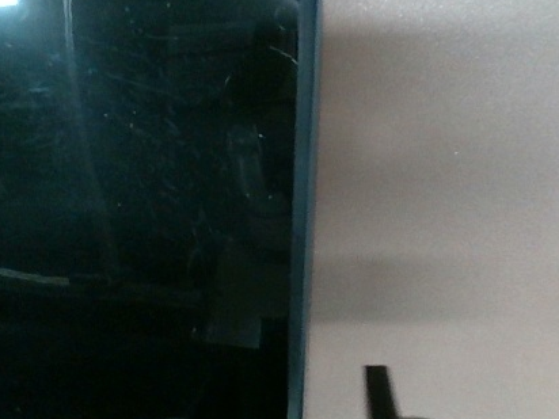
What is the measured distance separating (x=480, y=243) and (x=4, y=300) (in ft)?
0.724

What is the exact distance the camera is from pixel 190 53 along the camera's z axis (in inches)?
8.11

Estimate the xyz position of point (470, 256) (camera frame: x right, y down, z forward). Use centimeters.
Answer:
(8.0, 2.0, 21.5)

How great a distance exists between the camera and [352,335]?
23.7 centimetres

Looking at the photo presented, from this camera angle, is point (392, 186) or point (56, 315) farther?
point (56, 315)

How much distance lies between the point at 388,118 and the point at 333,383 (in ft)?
0.420

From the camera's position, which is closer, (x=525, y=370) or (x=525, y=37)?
(x=525, y=37)

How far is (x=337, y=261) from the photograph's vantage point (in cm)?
22.5

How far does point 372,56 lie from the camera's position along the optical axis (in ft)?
0.633

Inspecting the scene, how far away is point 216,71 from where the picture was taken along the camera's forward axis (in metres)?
0.207

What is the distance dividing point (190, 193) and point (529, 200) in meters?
0.140

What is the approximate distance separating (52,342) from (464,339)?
7.72 inches

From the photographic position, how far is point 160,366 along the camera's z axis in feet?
0.858

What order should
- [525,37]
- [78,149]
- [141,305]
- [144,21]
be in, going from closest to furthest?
[525,37] → [144,21] → [78,149] → [141,305]

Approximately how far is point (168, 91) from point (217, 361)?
0.127 metres

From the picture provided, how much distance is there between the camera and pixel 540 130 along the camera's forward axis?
0.192 m

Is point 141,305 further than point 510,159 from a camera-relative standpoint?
Yes

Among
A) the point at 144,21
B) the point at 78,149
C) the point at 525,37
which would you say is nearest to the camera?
the point at 525,37

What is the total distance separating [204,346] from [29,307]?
8.5 cm

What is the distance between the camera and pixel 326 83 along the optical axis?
0.200 meters

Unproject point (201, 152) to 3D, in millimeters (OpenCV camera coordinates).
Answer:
(-32, -24, 220)

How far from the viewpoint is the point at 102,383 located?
0.270 metres

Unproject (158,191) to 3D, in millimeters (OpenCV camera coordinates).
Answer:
(-51, -8, 230)
